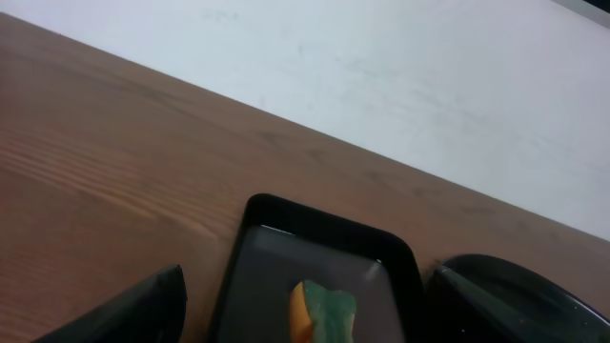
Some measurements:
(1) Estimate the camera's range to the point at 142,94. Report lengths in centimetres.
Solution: 46.7
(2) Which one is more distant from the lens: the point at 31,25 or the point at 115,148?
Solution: point at 31,25
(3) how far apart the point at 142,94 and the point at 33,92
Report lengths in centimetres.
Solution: 12.7
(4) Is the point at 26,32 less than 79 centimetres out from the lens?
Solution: yep
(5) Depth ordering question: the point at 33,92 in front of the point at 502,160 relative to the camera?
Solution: yep
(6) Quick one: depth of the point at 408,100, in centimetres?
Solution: 56.1
